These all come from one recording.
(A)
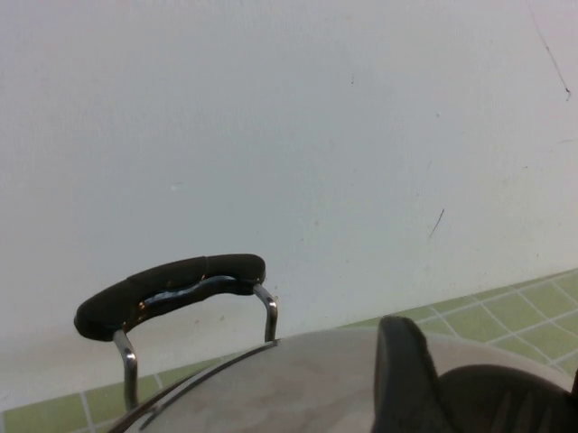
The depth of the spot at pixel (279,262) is 39.9 cm.
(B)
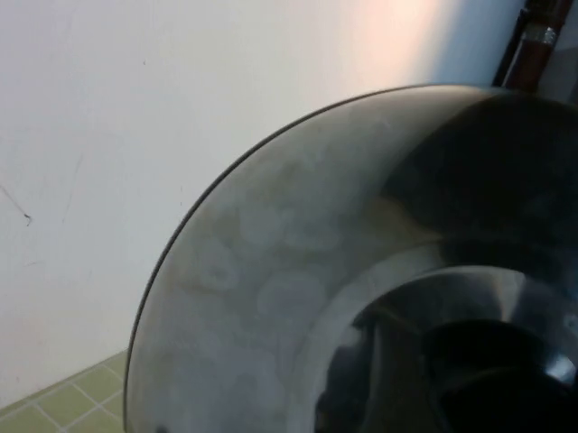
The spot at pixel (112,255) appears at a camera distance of 55.7 cm.
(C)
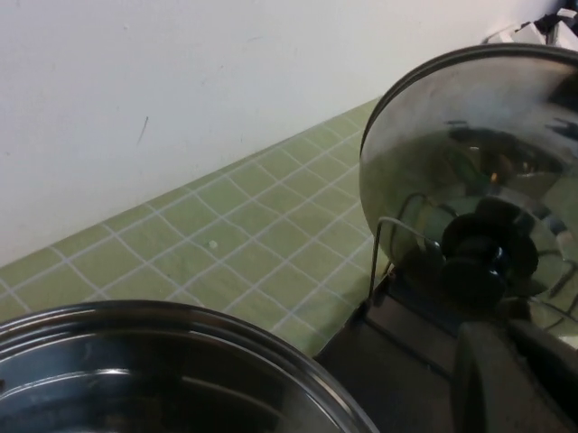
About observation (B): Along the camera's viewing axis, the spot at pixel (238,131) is 63.5 cm out.
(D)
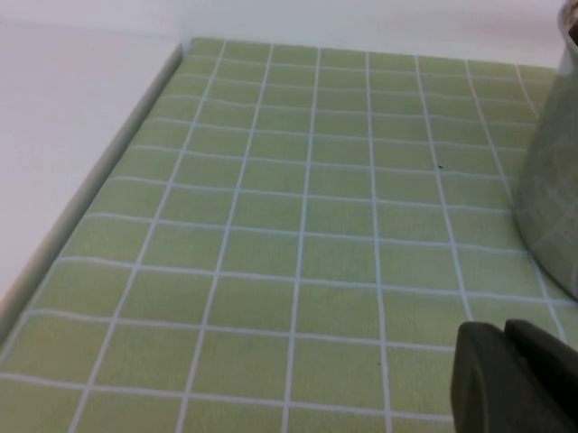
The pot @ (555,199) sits 30.2 cm from the camera.
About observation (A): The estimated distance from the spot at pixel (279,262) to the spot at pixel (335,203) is 6.0 cm.
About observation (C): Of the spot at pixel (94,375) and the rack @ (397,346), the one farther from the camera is the rack @ (397,346).
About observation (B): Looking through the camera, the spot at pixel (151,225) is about 58.3 cm away.
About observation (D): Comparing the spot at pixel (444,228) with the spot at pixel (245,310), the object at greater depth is the spot at pixel (444,228).
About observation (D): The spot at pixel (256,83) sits 49.8 cm from the camera.
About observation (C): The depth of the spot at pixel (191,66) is 47.2 cm.
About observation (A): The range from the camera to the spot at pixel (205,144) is 33.1 cm.
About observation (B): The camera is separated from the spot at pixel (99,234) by 52.7 cm.
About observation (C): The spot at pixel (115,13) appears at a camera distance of 37.9 cm.
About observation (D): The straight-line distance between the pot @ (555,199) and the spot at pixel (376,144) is 15.8 cm.
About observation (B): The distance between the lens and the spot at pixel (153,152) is 53.6 cm.
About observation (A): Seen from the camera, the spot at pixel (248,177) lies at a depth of 35.5 cm.
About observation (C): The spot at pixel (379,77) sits 80.0 cm from the camera.
